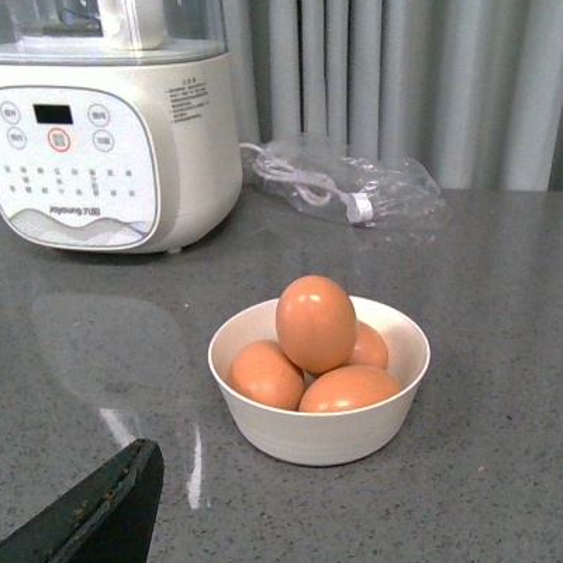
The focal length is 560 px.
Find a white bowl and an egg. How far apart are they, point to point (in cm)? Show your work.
White bowl: at (299, 438), depth ≈ 27.1 cm
Egg: at (314, 311), depth ≈ 27.6 cm
Difference across the image ≈ 6.2 cm
Depth difference = 27.6 - 27.1 = 0.5 cm
Distance = √(difference across the image² + depth difference²) = √(6.2² + 0.5²) = 6.2 cm
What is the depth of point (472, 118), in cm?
68.4
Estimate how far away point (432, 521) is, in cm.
26.2
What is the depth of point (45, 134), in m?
0.437
